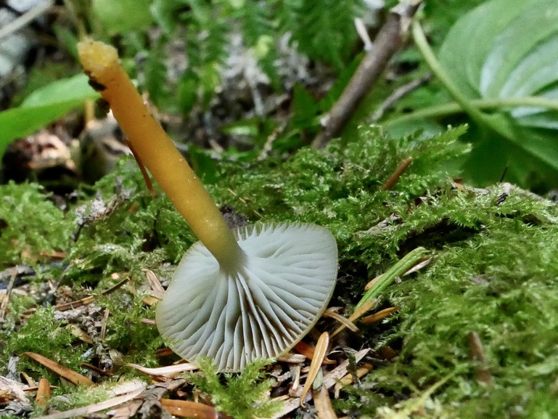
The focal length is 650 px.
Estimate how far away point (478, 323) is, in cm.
9.2
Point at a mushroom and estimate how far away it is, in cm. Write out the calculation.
Location: (225, 262)
Edges: (83, 41), (287, 349)
Apparent size = sqrt((287 - 83)**2 + (349 - 41)**2) = 369 px
Actual size ~ 6.2 cm
Depth = focal length * actual size / apparent size = 650 * 6.2 / 369 = 10.9 cm
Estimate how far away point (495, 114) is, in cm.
15.5
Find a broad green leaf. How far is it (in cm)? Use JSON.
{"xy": [25, 116], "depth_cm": 16.5}
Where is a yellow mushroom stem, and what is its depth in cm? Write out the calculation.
Location: (158, 152)
Edges: (83, 41), (234, 263)
Apparent size = sqrt((234 - 83)**2 + (263 - 41)**2) = 268 px
Actual size ~ 4.3 cm
Depth = focal length * actual size / apparent size = 650 * 4.3 / 268 = 10.4 cm
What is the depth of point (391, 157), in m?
0.129
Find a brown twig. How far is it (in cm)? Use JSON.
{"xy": [368, 70], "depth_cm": 16.2}
